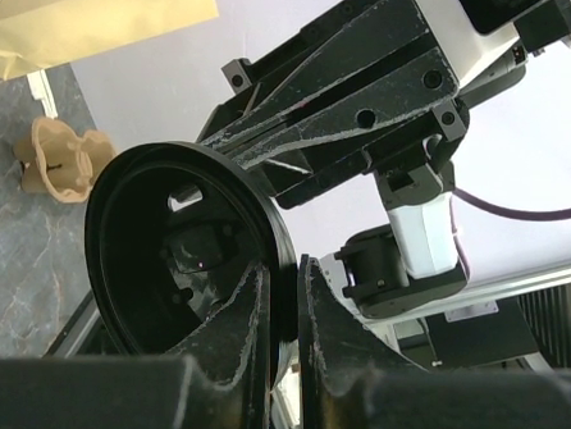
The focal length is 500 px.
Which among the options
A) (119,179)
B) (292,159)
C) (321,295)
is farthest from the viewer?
(292,159)

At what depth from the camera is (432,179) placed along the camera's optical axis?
0.344 m

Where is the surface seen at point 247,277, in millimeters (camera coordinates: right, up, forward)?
(-9, -15, 120)

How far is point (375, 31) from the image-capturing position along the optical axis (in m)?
0.203

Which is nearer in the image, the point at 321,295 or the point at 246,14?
the point at 321,295

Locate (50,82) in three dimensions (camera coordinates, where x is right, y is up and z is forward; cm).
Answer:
(-33.4, 18.7, 70.8)

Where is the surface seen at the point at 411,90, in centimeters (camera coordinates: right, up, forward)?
(5.2, 5.1, 20.4)

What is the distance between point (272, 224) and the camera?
14.3 centimetres

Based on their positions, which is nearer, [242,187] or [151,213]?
[242,187]

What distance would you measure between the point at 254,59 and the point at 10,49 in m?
0.378

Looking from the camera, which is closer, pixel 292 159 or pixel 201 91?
pixel 292 159

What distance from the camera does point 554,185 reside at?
2.906 feet

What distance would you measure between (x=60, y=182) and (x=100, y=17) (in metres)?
0.219

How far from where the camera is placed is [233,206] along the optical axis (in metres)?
0.166

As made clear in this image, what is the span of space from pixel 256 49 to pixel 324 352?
2.587 feet

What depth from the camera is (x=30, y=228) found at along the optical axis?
1.912 feet

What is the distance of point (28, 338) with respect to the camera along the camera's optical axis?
1.751ft

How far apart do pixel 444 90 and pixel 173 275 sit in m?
0.132

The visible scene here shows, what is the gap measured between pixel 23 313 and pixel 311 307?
52.6 cm

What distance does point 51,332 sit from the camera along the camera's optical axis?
1.888ft

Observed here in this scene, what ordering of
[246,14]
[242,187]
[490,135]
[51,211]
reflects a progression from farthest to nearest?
1. [490,135]
2. [246,14]
3. [51,211]
4. [242,187]

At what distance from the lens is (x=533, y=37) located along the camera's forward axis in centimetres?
20.6

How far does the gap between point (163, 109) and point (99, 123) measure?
11.2 centimetres
